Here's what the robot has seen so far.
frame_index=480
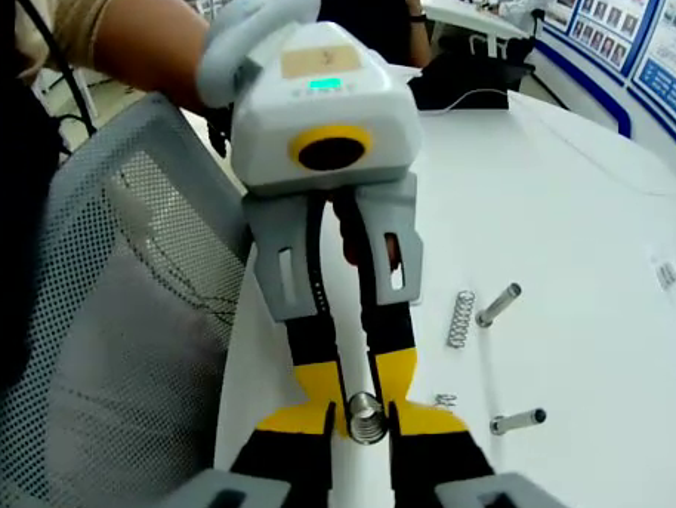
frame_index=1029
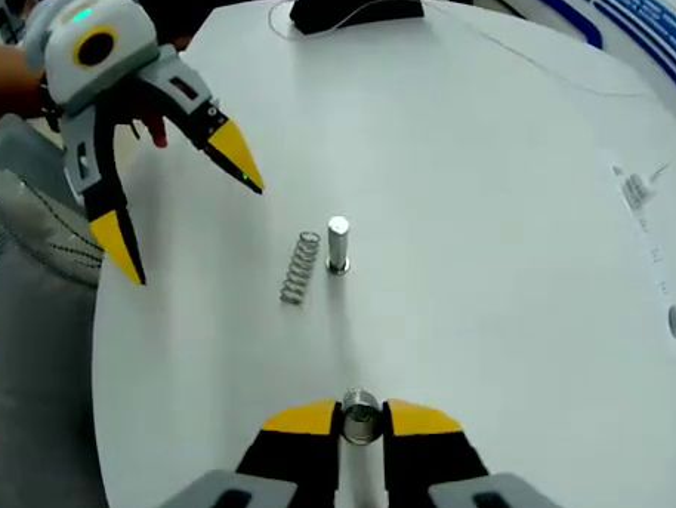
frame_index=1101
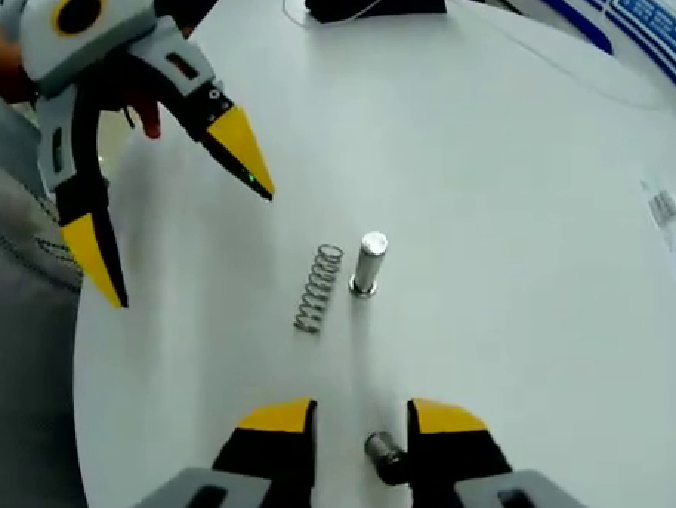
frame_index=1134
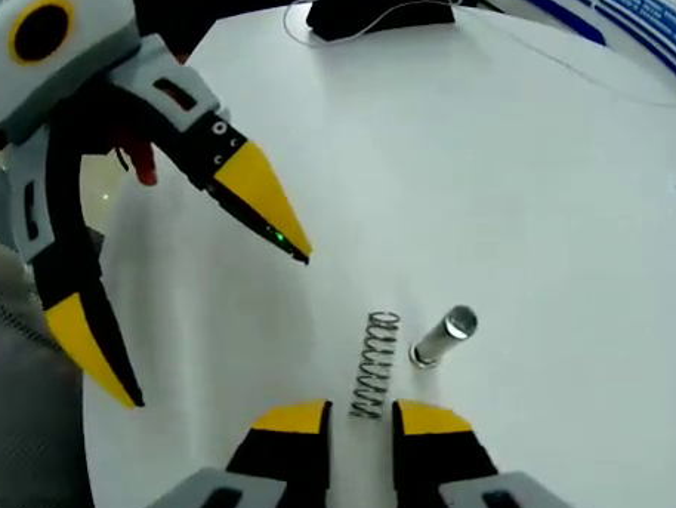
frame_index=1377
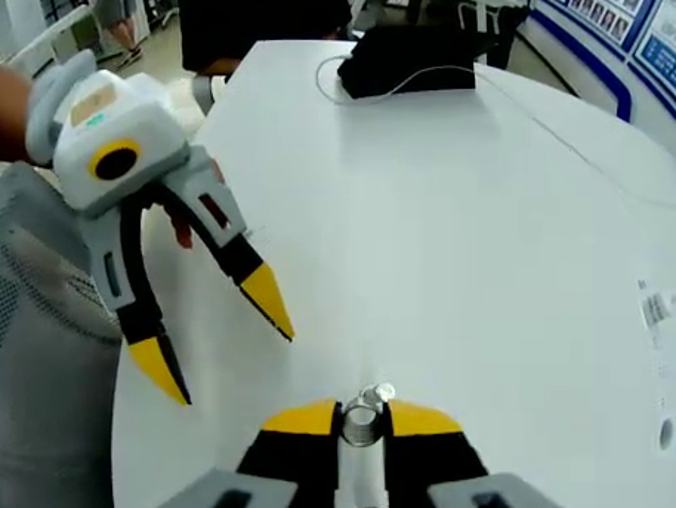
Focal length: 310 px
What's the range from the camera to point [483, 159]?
Approximately 34.7 centimeters.
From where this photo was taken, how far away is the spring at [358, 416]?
Roughly 11.3 centimeters from the viewpoint.
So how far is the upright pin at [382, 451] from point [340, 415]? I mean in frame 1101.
Somewhere around 3.2 centimeters.
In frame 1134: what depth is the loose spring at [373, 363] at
Its depth is about 14.4 centimeters.
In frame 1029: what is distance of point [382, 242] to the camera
It's 23.3 centimeters away.
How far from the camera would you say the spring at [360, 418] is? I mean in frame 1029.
I'd say 10.7 centimeters.
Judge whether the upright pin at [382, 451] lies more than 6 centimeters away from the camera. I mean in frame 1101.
Yes
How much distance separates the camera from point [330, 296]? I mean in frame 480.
Somewhere near 26.2 centimeters.
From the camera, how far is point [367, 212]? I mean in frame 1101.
About 20.9 centimeters from the camera.
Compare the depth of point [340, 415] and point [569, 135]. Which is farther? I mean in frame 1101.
Looks like point [569, 135].
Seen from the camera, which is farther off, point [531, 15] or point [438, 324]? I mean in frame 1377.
Probably point [531, 15].
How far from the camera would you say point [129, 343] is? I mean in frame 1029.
Roughly 19.7 centimeters.
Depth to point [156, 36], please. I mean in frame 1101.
Its depth is about 11.9 centimeters.
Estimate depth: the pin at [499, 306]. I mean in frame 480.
The pin at [499, 306] sits about 22.2 centimeters away.
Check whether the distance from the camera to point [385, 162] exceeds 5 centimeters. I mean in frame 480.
Yes
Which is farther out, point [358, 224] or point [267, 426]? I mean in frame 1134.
Point [358, 224] is farther.
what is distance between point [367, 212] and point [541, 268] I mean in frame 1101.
They're about 13.5 centimeters apart.
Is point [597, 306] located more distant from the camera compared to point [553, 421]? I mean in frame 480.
Yes
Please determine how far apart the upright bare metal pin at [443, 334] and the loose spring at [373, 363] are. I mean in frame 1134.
Just about 5.6 centimeters.
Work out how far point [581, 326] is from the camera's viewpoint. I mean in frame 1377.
24.1 centimeters from the camera.
